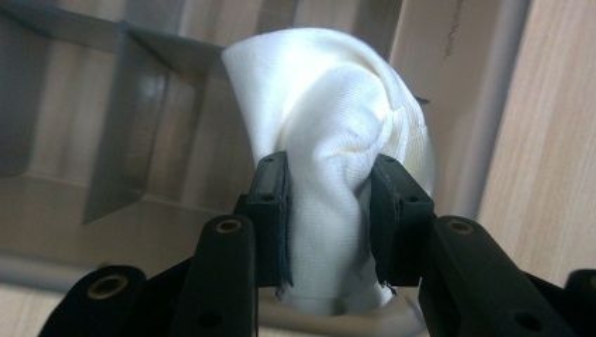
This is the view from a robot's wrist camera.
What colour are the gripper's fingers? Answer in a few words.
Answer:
Black
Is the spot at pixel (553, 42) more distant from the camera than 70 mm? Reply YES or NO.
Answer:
YES
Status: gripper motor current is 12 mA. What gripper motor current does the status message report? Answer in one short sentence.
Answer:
The reported gripper motor current is 12 mA.
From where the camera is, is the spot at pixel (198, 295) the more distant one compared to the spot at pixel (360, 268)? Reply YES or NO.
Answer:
NO
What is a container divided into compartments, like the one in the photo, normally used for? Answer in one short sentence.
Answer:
It is used for storing items and keeping them sorted.
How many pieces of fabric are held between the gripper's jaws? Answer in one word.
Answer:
One
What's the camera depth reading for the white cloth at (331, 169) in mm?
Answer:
88
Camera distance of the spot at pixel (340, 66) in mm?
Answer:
98
